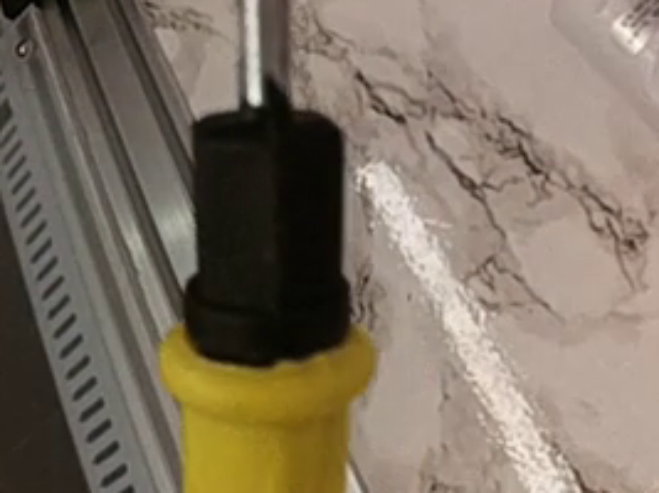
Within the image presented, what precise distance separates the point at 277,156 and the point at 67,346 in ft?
1.107

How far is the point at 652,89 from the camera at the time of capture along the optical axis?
0.229 meters

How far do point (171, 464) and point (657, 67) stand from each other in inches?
9.11

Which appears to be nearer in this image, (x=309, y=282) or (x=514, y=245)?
(x=309, y=282)

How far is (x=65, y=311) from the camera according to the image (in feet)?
1.255

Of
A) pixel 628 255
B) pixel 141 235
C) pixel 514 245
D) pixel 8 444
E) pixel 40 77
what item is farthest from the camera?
pixel 40 77

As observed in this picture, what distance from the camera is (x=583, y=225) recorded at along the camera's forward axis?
25.5 centimetres

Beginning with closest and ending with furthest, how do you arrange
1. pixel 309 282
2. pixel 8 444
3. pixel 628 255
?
pixel 309 282
pixel 628 255
pixel 8 444

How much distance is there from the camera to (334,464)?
71mm

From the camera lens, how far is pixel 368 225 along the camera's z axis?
299 millimetres

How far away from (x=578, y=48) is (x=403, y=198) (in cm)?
7.9

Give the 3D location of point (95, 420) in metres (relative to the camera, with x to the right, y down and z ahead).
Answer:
(-0.102, 0.077, 0.359)

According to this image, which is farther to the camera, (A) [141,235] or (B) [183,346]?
(A) [141,235]

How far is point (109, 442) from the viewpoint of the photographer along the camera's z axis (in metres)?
0.352

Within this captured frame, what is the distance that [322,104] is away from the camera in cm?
32.0

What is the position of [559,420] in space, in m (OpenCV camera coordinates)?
(0.070, 0.052, 0.249)

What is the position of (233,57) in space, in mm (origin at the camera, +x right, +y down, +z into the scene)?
(-40, -79, 350)

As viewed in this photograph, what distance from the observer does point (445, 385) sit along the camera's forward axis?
0.893 ft

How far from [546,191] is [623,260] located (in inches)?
1.33

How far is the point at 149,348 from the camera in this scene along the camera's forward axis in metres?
0.347

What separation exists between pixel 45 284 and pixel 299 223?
0.354 m

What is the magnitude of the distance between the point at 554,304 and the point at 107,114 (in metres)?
0.234

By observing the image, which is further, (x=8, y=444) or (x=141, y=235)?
(x=8, y=444)
